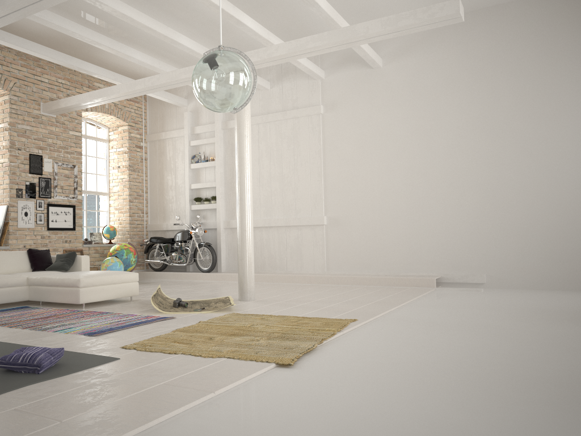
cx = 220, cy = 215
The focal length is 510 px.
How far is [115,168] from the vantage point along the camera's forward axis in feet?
40.5

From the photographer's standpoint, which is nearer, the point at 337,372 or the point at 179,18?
the point at 337,372

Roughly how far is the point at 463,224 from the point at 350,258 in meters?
2.11

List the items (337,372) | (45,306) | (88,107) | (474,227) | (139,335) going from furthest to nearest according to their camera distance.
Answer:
1. (88,107)
2. (474,227)
3. (45,306)
4. (139,335)
5. (337,372)

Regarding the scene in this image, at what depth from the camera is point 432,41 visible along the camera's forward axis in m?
9.13

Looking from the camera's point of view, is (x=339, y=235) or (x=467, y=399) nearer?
(x=467, y=399)

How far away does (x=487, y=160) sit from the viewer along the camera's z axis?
8.59m

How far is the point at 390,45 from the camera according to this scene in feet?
31.3

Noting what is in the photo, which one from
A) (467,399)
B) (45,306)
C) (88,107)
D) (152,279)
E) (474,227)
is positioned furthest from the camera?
(152,279)

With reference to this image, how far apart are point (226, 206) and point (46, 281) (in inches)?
205

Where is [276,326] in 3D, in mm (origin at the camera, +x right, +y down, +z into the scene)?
(542, 1092, 4965)

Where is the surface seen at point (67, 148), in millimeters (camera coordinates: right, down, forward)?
(-3208, -1398, 10569)

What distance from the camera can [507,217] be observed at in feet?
27.6

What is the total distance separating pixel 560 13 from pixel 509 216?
3.32 metres

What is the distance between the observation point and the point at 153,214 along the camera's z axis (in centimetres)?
1256

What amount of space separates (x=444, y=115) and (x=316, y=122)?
241 centimetres

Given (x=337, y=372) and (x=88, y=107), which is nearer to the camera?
(x=337, y=372)

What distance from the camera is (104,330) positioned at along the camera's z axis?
4984 mm

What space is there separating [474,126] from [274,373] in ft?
23.5

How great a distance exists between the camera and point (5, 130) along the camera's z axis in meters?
9.51

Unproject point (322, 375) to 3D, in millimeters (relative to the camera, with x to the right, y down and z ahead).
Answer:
(660, 1037, 3279)

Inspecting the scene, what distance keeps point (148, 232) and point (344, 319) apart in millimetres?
7870

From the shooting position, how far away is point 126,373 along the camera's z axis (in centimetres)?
335
